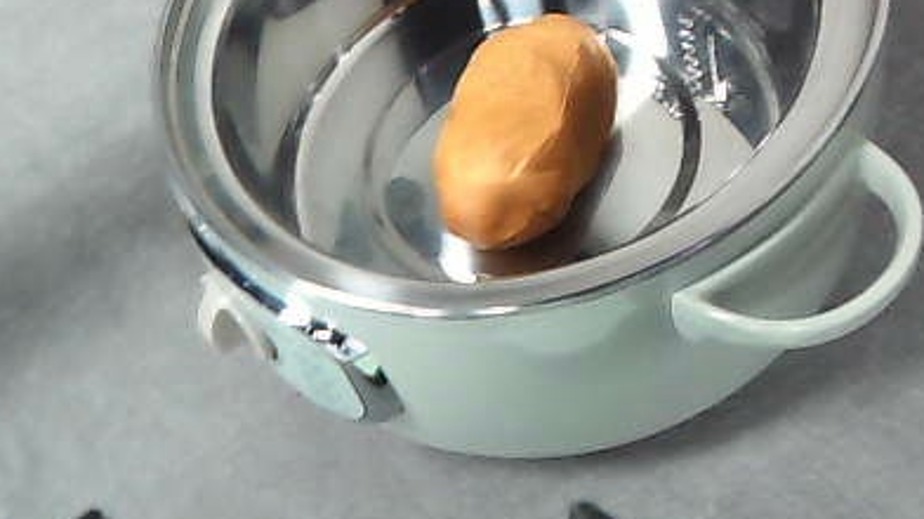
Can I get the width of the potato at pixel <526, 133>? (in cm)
6.1 centimetres
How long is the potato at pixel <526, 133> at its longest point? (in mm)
89 millimetres
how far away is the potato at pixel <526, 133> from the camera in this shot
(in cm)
36.6 centimetres
